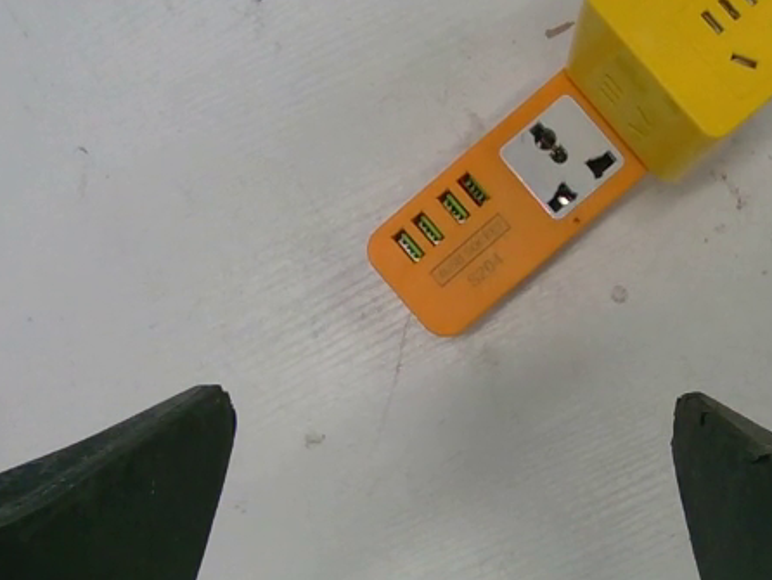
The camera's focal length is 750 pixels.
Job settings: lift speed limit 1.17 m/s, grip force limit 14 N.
Input: If we only count the gripper's forward direction, how far is the orange power strip at (490, 225) from the fingertips?
Output: about 0.117 meters
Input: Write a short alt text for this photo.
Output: Power strip and cube adapter on a pale surface
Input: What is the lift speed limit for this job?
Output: 1.17 m/s
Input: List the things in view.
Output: Orange power strip, yellow cube adapter, dark gripper fingers, whitish surface
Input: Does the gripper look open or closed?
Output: The gripper is open, with a wide gap between its fingers.
